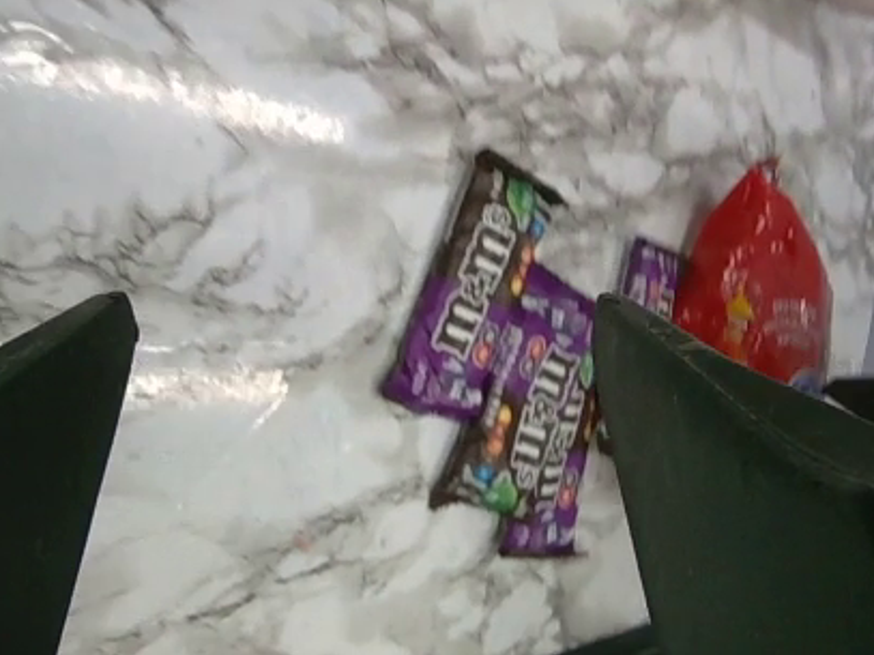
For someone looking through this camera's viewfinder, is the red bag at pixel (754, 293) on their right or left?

Right.

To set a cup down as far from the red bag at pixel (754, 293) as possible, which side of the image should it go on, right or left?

Left.

